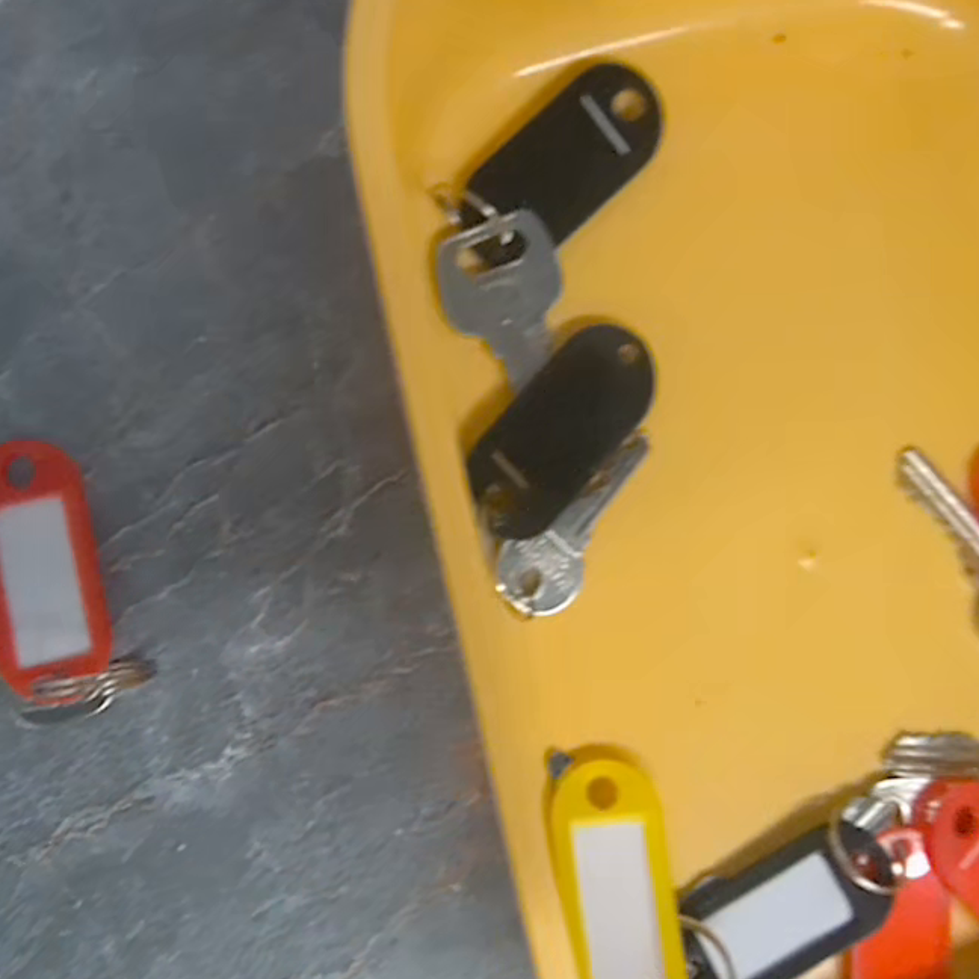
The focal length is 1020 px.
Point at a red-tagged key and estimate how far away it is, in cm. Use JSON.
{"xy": [29, 521], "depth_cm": 19.9}
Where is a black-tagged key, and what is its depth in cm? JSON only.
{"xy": [573, 416], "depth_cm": 20.6}
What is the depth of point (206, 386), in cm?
20.6
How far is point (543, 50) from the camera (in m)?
0.210
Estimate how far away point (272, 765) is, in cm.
20.5
